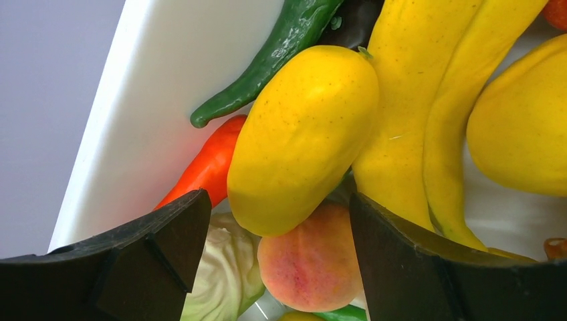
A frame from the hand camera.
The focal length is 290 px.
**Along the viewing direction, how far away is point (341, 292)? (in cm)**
That's 17.7 centimeters.

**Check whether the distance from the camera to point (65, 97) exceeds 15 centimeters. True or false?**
true

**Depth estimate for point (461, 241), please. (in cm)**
Roughly 15.3 centimeters from the viewpoint.

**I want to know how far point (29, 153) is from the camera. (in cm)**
It's 24.2 centimeters away.

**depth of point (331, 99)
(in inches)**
I'd say 4.4 inches.

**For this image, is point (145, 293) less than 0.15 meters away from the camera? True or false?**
true

